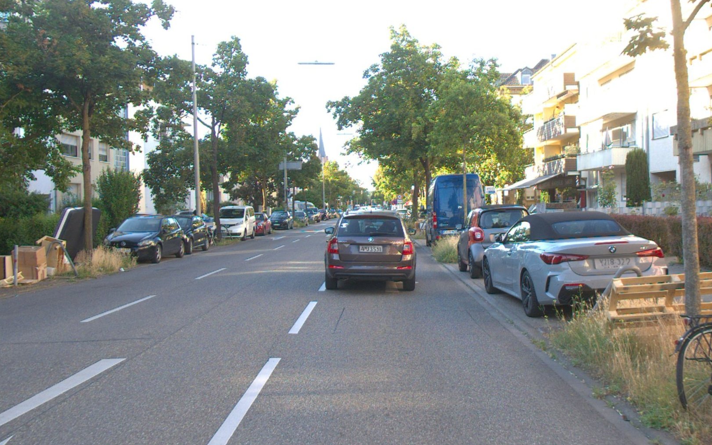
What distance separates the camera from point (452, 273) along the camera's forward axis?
17.3m

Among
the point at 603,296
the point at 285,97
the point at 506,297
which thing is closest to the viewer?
the point at 603,296

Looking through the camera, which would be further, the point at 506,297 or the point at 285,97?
the point at 285,97

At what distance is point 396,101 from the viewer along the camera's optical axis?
3731 cm

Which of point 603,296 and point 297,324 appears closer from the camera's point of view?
point 603,296

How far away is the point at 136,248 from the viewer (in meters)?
22.7

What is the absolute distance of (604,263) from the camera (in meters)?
9.12

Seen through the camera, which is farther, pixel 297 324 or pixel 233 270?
pixel 233 270

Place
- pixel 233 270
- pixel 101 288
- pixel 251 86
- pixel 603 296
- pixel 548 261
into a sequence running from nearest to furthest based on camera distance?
pixel 603 296 < pixel 548 261 < pixel 101 288 < pixel 233 270 < pixel 251 86

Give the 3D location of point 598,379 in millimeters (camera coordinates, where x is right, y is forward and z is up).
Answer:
(2171, 6273, -1342)

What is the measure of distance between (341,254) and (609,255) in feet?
16.1

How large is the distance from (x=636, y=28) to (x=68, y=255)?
15792mm

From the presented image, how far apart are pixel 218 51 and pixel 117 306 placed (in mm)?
24516

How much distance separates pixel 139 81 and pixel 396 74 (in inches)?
920

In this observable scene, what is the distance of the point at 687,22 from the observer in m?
6.44

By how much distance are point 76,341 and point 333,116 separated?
30829mm

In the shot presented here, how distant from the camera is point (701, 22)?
6.12 m

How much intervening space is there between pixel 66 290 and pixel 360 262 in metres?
7.29

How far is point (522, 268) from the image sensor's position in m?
10.0

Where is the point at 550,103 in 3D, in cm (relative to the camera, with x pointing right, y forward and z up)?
(1484, 5314, 868)

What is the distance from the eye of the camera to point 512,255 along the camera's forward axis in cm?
1110

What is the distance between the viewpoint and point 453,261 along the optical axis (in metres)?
20.3

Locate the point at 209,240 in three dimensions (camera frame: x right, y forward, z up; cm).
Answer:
(-622, 3039, -72)
